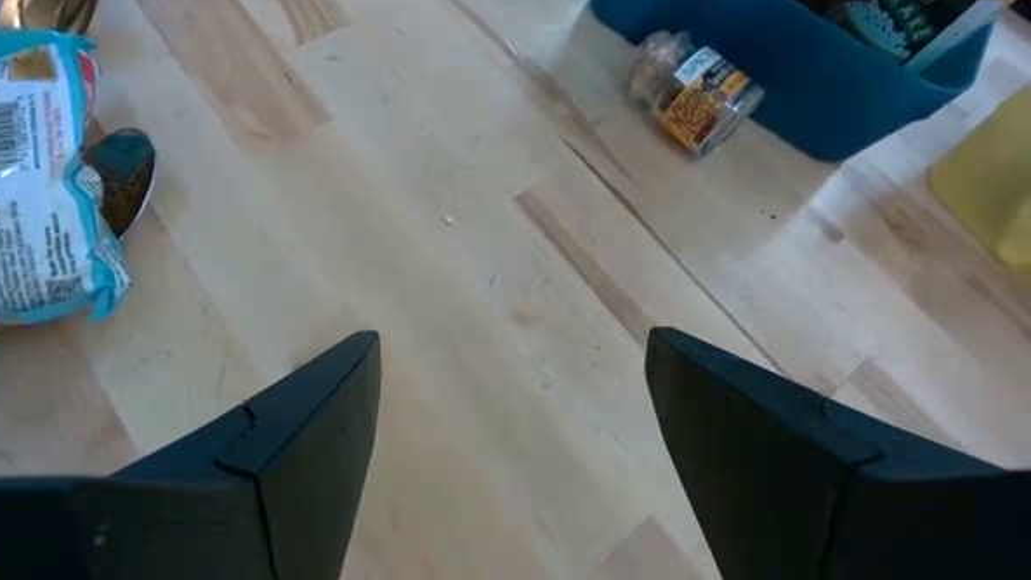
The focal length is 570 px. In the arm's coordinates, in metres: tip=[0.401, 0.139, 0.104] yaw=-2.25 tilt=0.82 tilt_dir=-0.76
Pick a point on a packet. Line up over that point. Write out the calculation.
Packet: at (21, 264)
Spot straight below the gripper: (477, 447)
Gap right in the picture ≈ -0.148 m
Gap up in the picture ≈ 0.045 m
Picture right, in the arm's axes = (cos(yaw), sin(yaw)) = (cos(-2.25), sin(-2.25)) = (-0.628, -0.778)
Picture up, in the arm's axes = (-sin(yaw), cos(yaw)) = (0.778, -0.628)
Move = gap right × picture right + gap up × picture up = -0.148 × (-0.628, -0.778) + 0.045 × (0.778, -0.628) = (0.128, 0.087) m
Target = tip + move = (0.401, 0.139) + (0.128, 0.087) = (0.529, 0.226) m
Length of the move = √(0.128² + 0.087²) = 0.155 m
Already lined up (within 0.02 m)? 0.155 ≥ 0.02, so no
